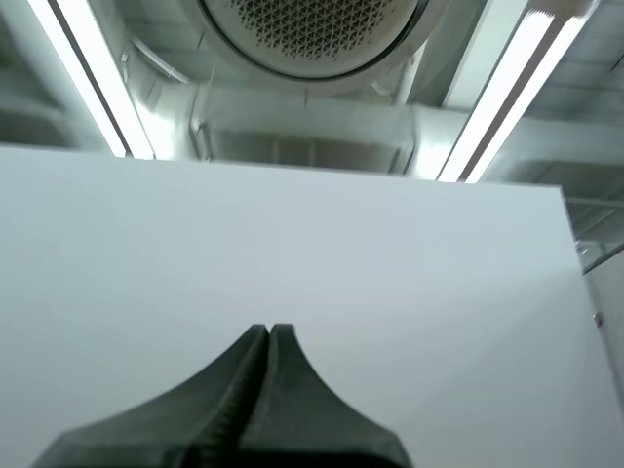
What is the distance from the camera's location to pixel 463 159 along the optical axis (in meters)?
1.944

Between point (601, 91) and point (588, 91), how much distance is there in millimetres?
71

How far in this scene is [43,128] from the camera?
228.8 centimetres

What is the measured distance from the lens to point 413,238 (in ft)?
1.914

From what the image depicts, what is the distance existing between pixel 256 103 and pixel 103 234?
5.977 ft

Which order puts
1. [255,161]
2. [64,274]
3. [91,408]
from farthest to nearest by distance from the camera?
1. [255,161]
2. [64,274]
3. [91,408]

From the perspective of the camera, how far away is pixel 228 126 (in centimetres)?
215.6

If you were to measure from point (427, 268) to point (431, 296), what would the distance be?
4.3 cm

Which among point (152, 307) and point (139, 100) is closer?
point (152, 307)

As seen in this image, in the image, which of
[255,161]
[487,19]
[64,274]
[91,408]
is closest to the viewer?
[91,408]

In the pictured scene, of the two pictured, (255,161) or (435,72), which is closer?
(435,72)

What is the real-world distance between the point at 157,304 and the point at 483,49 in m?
2.083

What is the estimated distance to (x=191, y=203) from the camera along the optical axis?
0.596 m

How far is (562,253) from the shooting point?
58.6 centimetres

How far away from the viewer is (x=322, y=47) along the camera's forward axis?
1.464 m

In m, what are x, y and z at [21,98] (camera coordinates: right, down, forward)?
(-1.746, -0.829, 2.235)

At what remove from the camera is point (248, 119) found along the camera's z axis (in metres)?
2.160

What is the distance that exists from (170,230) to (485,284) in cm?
47.7

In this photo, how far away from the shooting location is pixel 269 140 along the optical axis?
2230 mm

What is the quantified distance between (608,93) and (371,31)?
6.117ft

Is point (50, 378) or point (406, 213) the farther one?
point (406, 213)

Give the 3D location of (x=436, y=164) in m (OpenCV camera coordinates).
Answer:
(0.724, -0.436, 2.239)

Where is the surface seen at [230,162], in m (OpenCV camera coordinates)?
(-0.540, -0.486, 2.437)
